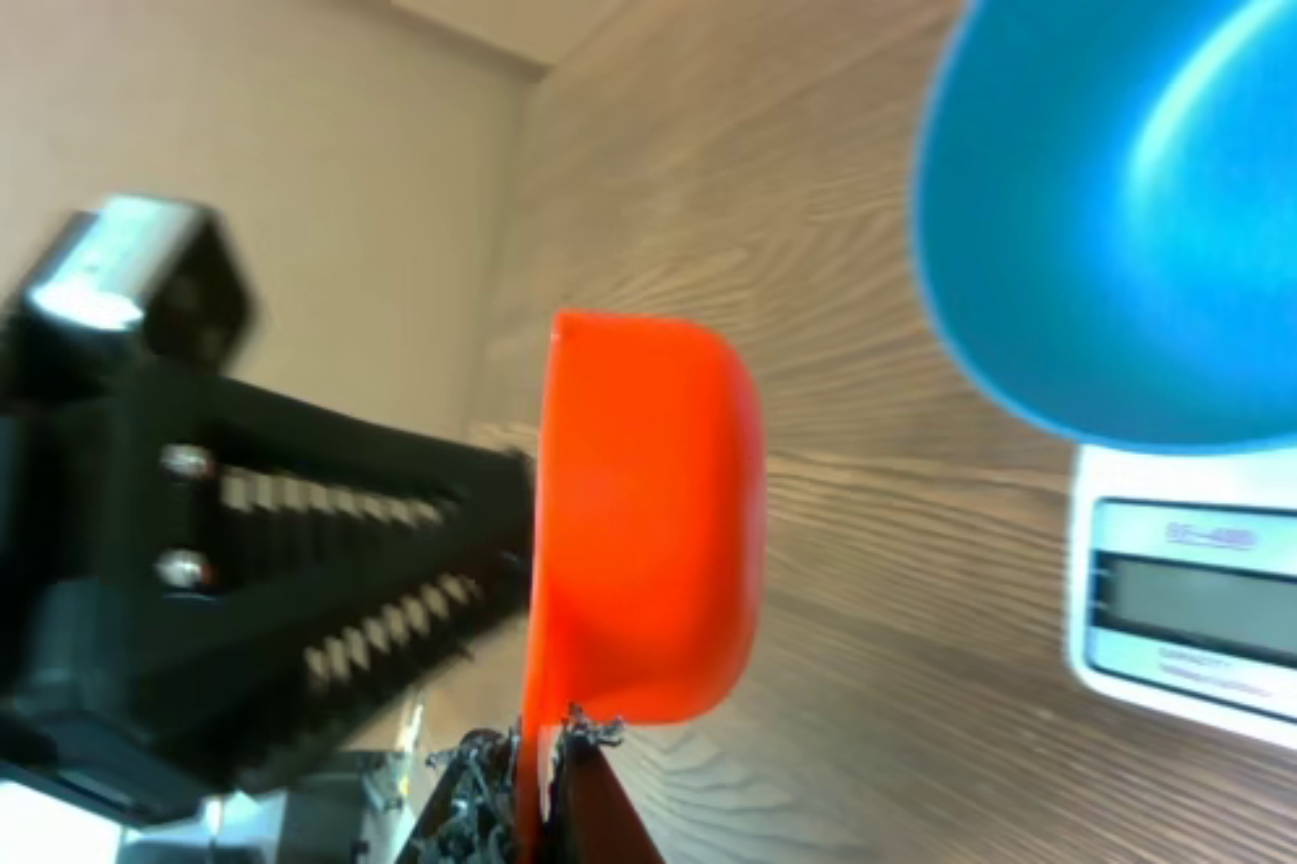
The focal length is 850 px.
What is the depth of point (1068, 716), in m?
0.286
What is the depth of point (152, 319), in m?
0.186
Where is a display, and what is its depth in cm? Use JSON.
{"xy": [1217, 604], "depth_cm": 23.5}
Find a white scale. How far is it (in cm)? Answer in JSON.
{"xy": [1227, 546], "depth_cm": 23.3}
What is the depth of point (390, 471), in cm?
15.6
